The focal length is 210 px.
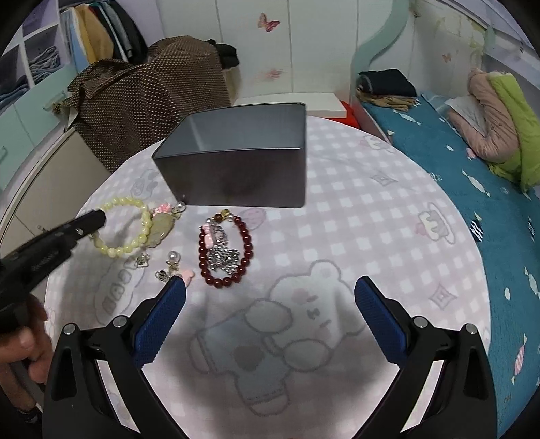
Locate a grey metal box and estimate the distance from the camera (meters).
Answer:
[243, 160], 0.163 meters

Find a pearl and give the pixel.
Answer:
(174, 255)

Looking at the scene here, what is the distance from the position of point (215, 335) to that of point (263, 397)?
0.060m

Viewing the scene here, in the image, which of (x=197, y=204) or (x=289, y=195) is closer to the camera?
(x=289, y=195)

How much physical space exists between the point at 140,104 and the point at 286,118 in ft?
1.874

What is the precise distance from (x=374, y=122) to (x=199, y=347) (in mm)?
1090

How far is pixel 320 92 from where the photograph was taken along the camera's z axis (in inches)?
44.61

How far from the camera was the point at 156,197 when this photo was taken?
0.237m

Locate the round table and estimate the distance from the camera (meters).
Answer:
(389,208), 0.189 meters

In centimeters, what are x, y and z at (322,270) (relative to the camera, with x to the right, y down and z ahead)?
(4.2, 4.1, 16.1)

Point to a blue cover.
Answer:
(475,188)

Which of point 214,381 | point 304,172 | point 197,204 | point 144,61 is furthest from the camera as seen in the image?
point 144,61

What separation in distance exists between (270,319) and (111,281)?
6.74 inches

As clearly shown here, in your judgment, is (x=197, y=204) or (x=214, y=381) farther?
(x=197, y=204)

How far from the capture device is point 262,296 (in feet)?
0.505

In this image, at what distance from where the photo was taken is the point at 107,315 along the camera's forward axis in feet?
0.483

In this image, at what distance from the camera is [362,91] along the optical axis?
94.4cm

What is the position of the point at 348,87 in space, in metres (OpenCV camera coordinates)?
(0.502, -0.848, 1.089)

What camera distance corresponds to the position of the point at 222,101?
835 millimetres

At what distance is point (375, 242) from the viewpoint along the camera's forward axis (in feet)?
0.555

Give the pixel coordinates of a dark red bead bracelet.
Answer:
(248, 246)

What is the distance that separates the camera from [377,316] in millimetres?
79
